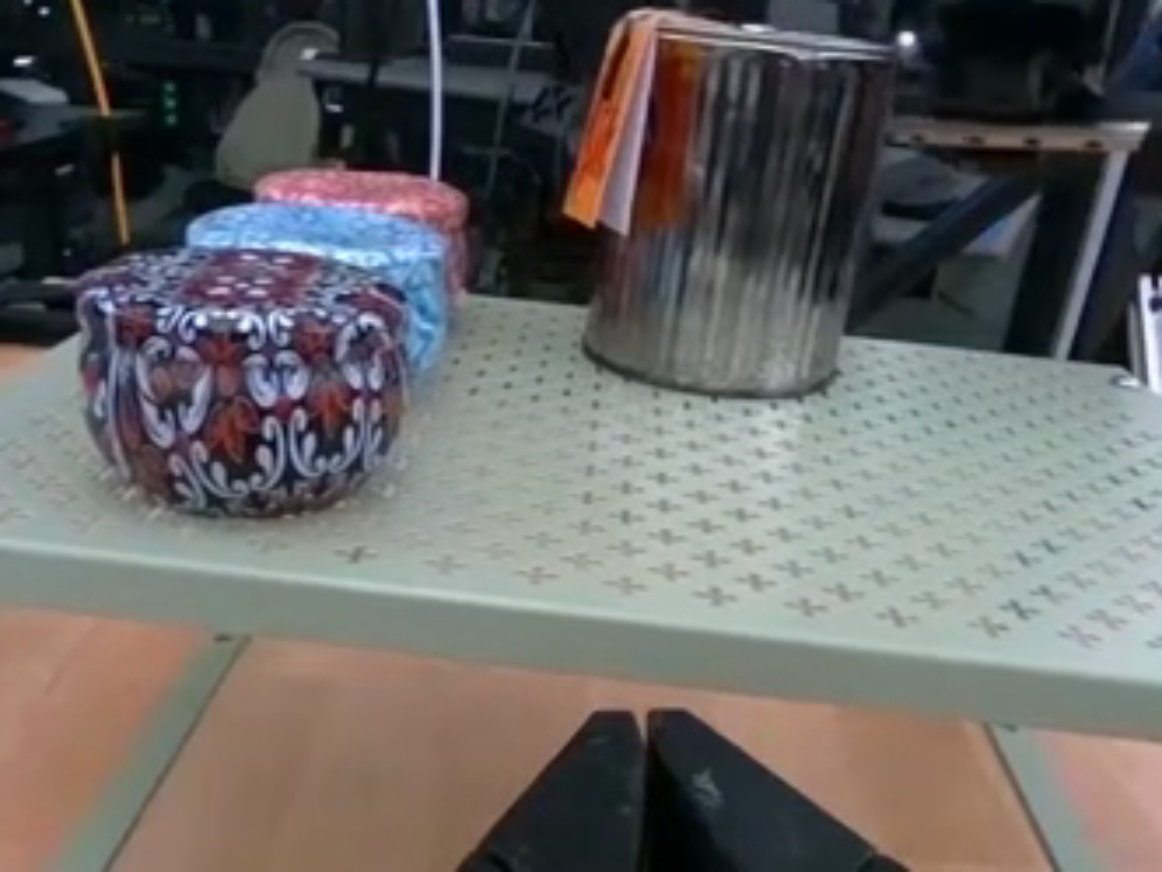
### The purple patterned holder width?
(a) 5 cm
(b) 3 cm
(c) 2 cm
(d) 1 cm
(a) 5 cm

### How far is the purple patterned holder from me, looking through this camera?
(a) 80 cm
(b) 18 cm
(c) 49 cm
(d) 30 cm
(b) 18 cm

